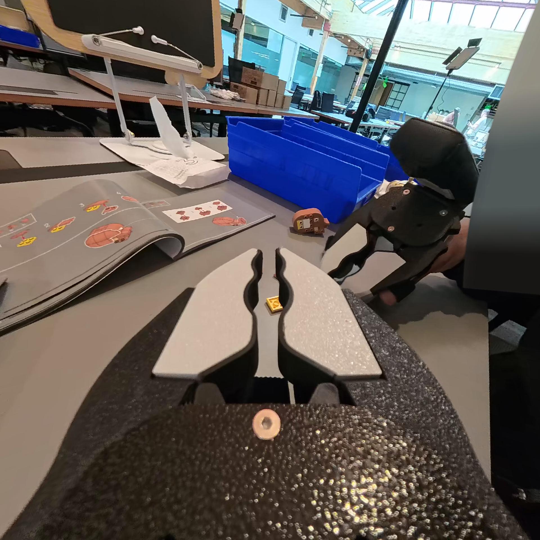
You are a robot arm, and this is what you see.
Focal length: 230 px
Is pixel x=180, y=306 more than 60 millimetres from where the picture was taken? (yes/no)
Yes
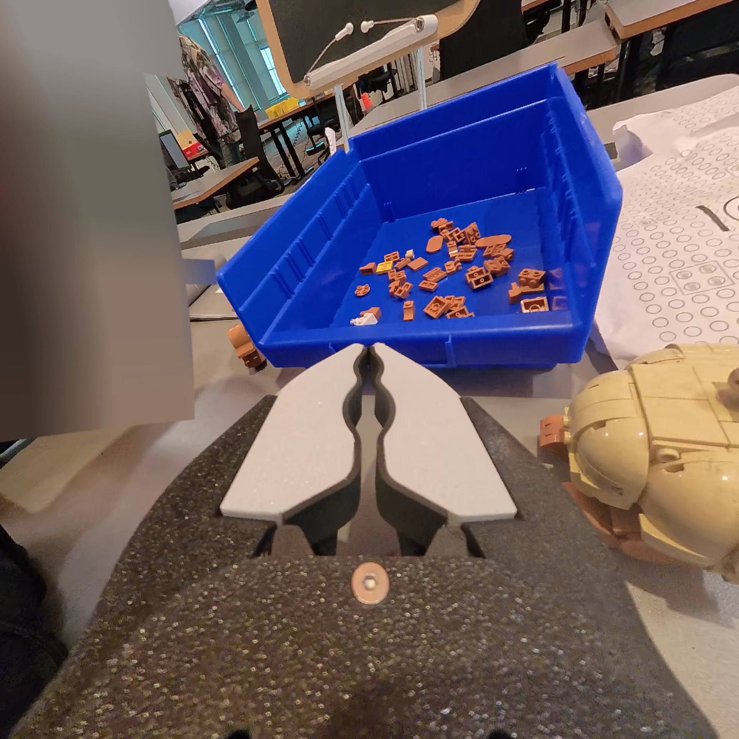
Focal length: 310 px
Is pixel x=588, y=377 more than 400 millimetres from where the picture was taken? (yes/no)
No
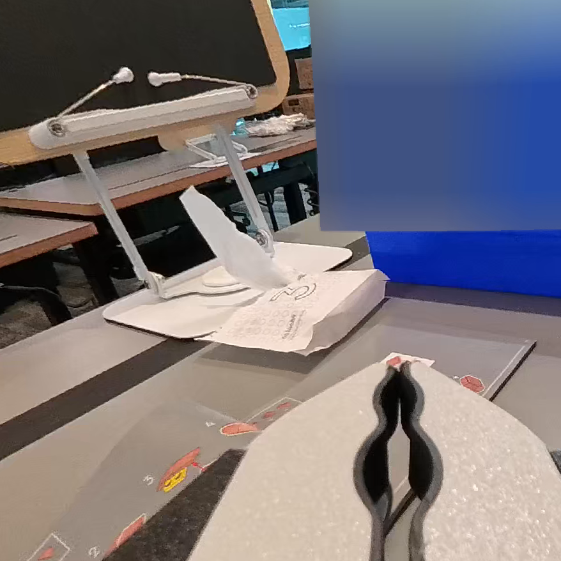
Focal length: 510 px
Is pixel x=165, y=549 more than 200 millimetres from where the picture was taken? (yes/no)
No
